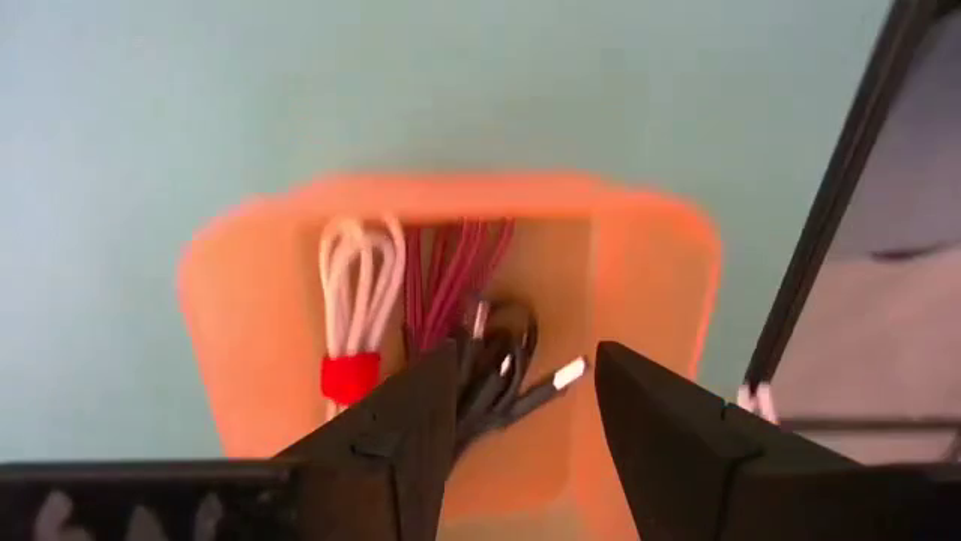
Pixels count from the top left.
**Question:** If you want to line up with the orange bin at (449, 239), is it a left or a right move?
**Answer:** left

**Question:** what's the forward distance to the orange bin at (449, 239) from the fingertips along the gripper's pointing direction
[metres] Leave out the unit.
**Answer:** 0.083

